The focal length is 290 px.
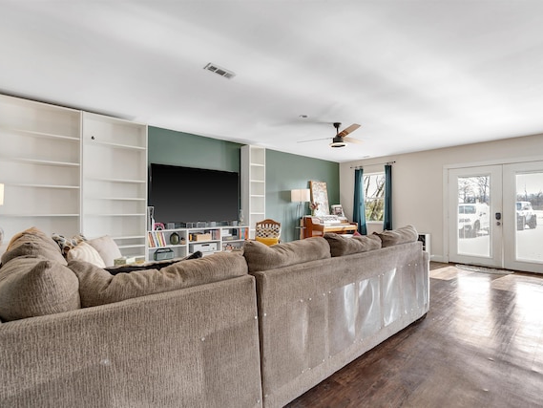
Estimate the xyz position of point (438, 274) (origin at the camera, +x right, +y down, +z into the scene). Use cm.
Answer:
(295, 125, 510)

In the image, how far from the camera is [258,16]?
79.1 inches

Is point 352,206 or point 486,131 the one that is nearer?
point 486,131

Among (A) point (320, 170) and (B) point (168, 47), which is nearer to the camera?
(B) point (168, 47)

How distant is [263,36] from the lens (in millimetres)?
2240

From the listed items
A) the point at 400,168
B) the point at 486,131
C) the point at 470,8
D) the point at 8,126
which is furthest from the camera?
the point at 400,168

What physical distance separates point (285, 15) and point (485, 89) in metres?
2.61

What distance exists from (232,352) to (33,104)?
3.95m

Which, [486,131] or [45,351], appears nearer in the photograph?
[45,351]

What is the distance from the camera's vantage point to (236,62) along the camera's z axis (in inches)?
104

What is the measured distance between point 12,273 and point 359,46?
2646mm

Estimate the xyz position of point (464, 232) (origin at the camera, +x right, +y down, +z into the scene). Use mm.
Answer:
(4084, 608, 6131)

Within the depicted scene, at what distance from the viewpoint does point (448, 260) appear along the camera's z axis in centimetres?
627

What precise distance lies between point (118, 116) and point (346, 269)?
12.7 ft

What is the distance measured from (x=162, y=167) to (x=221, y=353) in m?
3.89

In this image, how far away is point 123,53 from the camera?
2.46m

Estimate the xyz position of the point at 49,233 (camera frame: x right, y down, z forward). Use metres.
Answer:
(-2.98, 0.40, 3.76)

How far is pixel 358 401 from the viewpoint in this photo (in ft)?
5.65

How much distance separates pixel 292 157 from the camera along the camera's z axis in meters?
6.94

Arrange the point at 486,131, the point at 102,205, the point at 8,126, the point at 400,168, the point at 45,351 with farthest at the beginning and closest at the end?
the point at 400,168 > the point at 486,131 > the point at 102,205 > the point at 8,126 > the point at 45,351

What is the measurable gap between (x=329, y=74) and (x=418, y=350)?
2.61m

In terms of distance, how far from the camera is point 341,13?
1.99 metres

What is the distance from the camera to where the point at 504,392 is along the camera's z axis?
1.81 metres
